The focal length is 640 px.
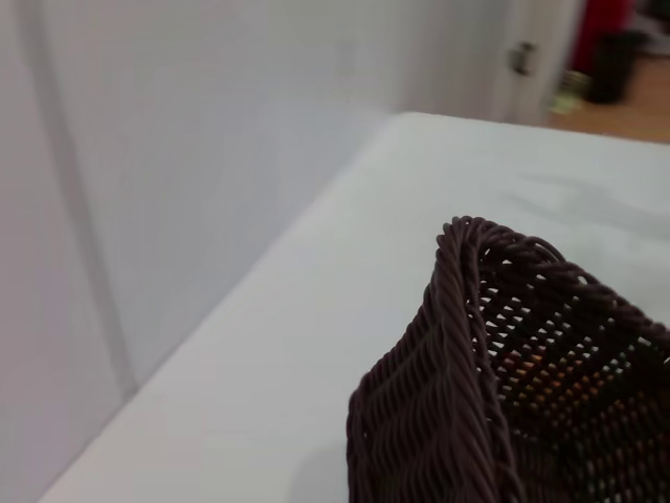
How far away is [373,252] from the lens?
0.602m

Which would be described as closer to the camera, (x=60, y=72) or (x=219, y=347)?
(x=60, y=72)

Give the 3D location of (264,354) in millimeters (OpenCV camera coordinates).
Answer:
(-49, 78, 493)

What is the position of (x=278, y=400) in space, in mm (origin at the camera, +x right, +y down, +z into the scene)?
(-35, 104, 453)

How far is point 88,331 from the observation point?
41.1 centimetres

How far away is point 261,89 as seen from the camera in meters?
0.526

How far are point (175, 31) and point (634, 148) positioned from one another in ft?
1.947

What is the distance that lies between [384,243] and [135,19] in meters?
0.318

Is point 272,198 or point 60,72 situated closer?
point 60,72

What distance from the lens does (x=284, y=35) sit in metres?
0.540

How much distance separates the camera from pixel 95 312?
16.23 inches

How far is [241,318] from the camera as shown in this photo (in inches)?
20.80

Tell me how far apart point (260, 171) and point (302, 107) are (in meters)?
0.089

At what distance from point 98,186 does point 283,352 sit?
19.1 centimetres

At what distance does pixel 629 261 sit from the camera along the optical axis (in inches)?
23.58

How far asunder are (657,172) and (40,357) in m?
0.661

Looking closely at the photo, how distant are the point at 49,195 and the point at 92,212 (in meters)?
0.033

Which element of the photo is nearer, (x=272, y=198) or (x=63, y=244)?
(x=63, y=244)

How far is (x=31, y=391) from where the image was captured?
1.266 ft

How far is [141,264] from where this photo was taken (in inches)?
17.22

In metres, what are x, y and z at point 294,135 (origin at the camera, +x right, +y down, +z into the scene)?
(-0.031, -0.112, 0.602)
